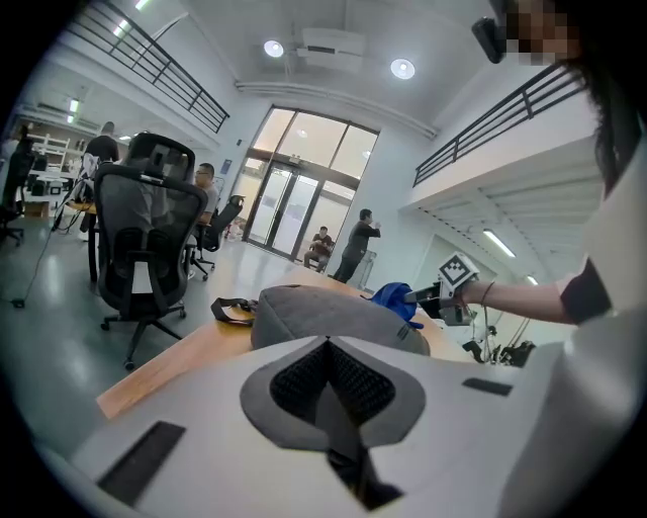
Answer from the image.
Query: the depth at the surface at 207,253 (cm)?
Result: 232.5cm
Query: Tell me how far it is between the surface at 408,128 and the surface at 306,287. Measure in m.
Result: 5.448m
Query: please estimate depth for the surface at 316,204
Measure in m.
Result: 4.001m
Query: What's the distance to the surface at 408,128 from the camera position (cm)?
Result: 326.8cm
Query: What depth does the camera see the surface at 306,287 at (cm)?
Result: 29.0cm
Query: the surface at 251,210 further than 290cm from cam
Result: yep
